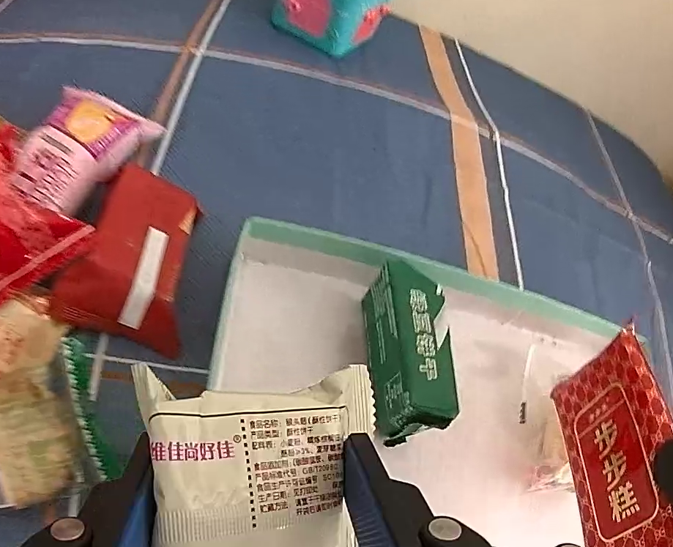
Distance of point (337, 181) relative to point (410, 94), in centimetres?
approx 13.2cm
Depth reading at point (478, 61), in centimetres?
Looks like 43.4cm.
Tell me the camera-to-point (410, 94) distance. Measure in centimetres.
It's about 34.1cm away.
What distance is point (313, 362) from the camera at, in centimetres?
Estimated at 20.4cm.
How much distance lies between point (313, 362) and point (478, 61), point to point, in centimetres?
Somewhere around 39.3cm.
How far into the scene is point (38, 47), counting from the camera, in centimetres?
The depth is 24.6cm.
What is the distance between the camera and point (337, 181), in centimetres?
It's 26.5cm away.
